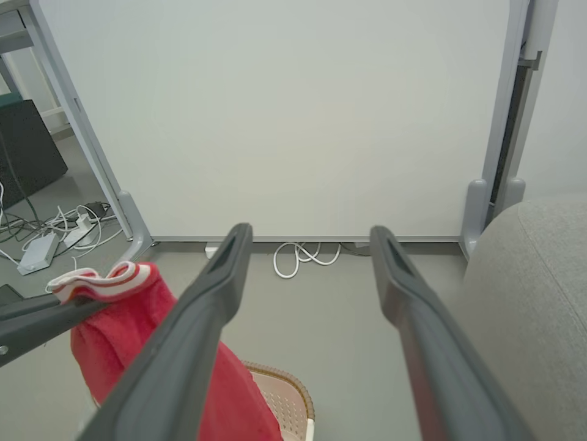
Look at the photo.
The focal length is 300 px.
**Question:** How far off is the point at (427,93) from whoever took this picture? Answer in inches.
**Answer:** Looks like 22.7 inches.

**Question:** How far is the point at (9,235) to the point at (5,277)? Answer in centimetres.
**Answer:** ~37.6 centimetres

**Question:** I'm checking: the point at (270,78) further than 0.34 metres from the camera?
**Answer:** Yes

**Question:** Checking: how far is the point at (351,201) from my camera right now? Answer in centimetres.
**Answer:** Close to 75.0 centimetres.

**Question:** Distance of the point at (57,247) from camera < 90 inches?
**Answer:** Yes

